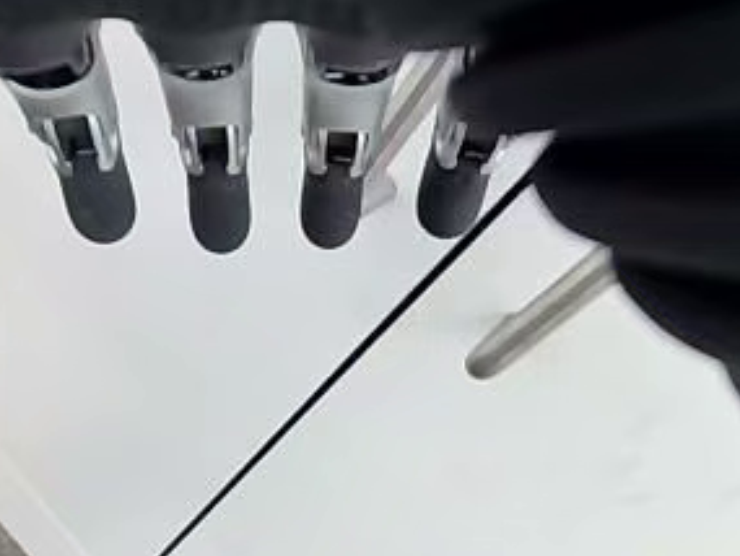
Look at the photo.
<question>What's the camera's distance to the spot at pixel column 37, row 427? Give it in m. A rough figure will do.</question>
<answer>Maybe 0.50 m.</answer>
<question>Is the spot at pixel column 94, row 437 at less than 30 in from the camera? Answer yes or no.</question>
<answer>yes</answer>
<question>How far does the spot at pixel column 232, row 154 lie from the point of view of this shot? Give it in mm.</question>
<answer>Maybe 163 mm.</answer>
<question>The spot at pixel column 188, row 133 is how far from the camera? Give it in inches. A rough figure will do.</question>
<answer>Looks like 6 in.</answer>
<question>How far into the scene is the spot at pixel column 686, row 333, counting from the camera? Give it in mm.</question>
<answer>Around 73 mm.</answer>
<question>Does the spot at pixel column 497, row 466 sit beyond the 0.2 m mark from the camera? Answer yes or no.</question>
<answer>yes</answer>
